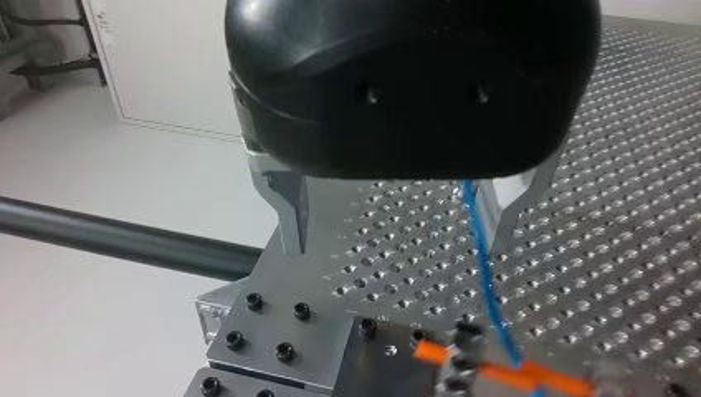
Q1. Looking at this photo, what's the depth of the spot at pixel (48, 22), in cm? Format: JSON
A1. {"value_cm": 181.7}

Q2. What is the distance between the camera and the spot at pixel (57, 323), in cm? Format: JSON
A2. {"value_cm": 117.4}

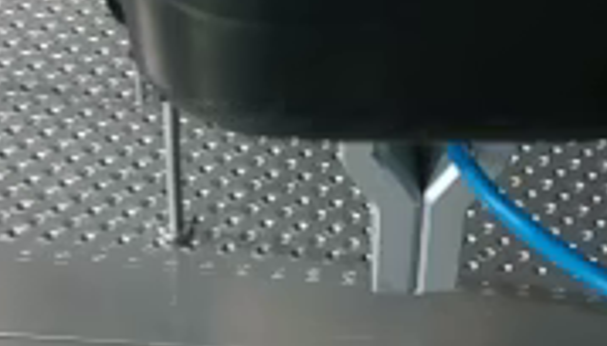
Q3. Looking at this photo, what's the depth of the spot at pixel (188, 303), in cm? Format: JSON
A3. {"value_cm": 55.8}

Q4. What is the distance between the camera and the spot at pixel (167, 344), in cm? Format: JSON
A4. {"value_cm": 53.9}

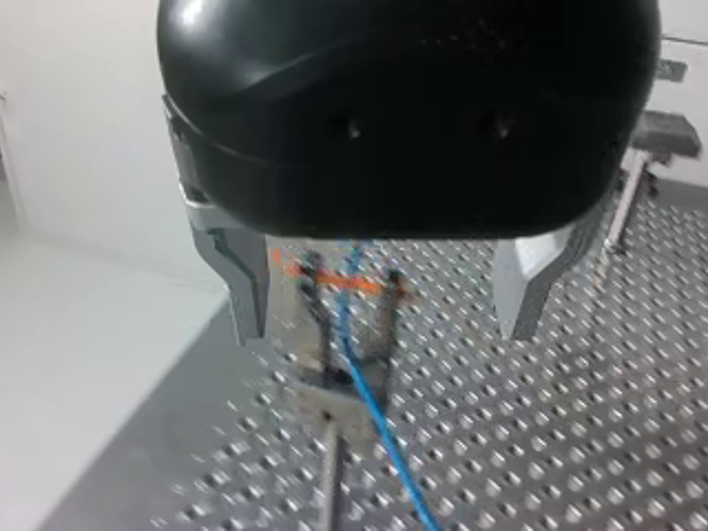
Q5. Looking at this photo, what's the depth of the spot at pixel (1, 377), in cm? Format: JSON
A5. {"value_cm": 133.3}

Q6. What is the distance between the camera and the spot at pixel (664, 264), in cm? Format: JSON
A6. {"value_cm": 54.5}

